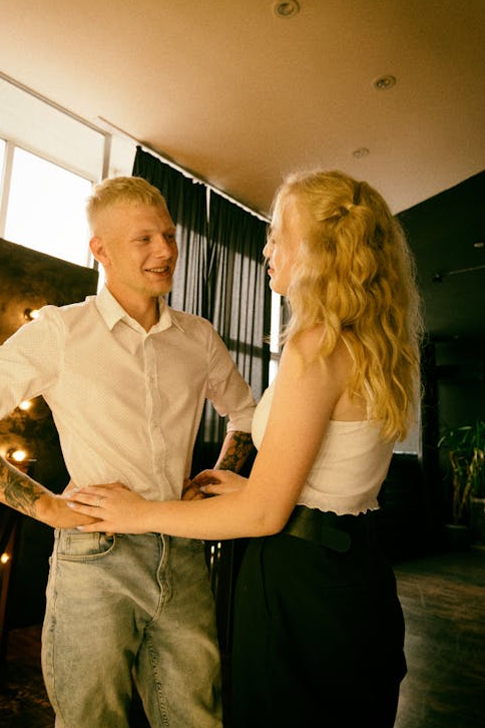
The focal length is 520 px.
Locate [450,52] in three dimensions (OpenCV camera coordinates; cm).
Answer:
(136, -203, 339)

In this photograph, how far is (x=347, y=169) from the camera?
15.6ft

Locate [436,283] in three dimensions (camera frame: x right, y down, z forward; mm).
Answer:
(2702, -1124, 7239)

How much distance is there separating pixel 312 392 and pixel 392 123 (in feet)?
12.6

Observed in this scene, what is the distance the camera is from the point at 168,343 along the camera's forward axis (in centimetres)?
138

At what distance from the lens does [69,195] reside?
4.54m

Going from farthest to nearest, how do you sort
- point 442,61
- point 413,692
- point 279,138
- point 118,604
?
point 279,138
point 442,61
point 413,692
point 118,604

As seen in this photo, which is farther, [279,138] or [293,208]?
[279,138]

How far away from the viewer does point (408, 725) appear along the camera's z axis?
8.30 feet

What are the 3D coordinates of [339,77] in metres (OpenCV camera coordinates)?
(0.65, -1.91, 3.47)

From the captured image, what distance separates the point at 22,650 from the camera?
9.64ft

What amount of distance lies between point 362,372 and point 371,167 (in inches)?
169

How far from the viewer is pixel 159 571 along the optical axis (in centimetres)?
117

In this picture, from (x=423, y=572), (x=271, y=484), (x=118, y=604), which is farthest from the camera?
(x=423, y=572)

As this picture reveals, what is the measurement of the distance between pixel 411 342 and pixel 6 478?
3.03ft

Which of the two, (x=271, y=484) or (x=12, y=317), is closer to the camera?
(x=271, y=484)

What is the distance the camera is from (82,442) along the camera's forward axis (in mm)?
1214

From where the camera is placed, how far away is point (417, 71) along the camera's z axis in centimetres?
354

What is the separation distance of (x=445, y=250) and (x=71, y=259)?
15.6ft

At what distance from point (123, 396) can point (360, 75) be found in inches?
126

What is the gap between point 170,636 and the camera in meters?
1.19

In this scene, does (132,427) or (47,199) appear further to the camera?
(47,199)

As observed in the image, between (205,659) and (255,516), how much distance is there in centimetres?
51
